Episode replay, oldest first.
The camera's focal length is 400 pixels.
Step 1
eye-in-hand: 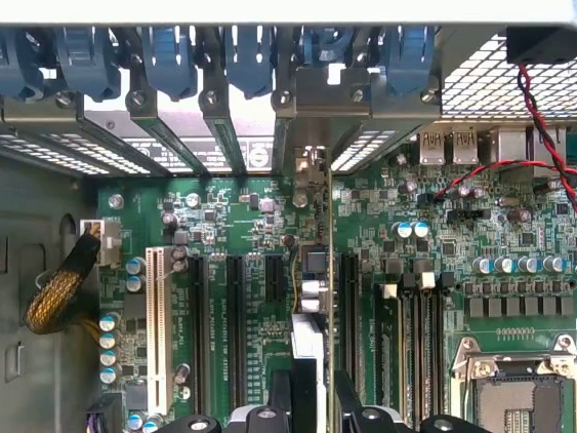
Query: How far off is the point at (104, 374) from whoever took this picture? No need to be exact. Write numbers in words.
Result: Eight inches
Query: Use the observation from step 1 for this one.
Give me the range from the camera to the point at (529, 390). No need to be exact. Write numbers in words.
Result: Nine inches
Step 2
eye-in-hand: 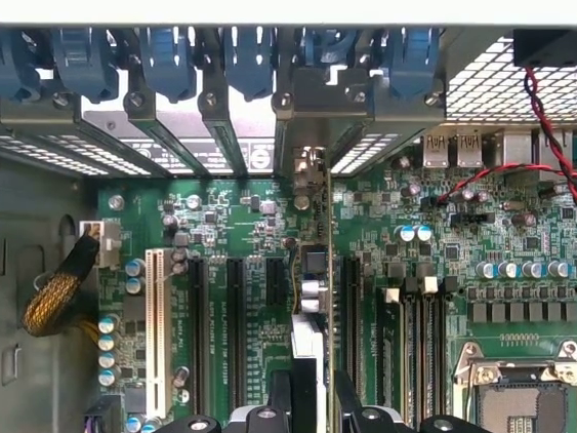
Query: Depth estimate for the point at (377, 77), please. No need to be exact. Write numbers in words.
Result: Four inches
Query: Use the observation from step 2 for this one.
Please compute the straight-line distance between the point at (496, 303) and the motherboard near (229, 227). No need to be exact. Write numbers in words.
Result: Six inches
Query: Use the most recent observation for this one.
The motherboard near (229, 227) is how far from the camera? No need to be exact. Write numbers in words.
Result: Nine inches
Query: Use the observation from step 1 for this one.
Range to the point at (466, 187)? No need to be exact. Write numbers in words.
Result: Nine inches
